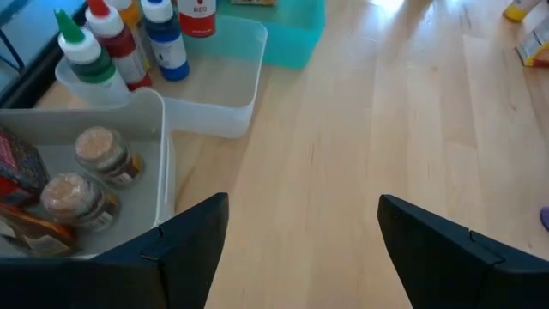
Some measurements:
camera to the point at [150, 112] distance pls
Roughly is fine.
0.26 m
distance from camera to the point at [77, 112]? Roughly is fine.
0.25 m
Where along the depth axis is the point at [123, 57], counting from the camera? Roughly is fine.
0.28 m
